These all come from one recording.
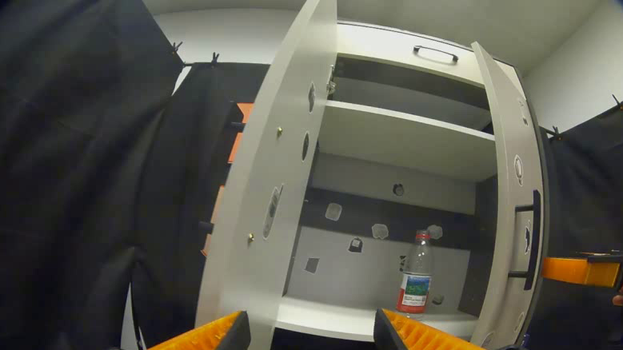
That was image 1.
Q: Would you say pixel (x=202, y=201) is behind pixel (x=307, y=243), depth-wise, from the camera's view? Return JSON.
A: {"answer": true}
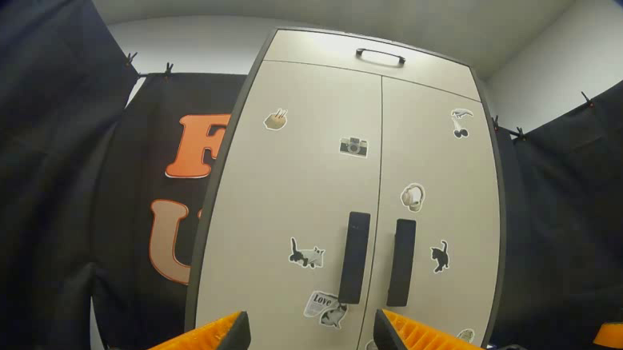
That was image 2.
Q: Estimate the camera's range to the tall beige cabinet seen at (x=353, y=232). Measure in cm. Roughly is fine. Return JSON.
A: {"answer_cm": 33}
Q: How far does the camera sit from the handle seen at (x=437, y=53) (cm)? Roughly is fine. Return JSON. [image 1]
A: {"answer_cm": 49}
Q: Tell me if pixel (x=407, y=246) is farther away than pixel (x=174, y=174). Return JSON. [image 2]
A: {"answer": false}
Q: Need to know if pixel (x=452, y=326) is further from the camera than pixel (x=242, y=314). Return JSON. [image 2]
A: {"answer": true}
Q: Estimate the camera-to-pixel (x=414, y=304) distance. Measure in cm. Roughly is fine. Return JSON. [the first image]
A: {"answer_cm": 46}
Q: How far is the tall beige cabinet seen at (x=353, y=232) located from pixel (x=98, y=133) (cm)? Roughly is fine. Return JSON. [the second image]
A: {"answer_cm": 120}
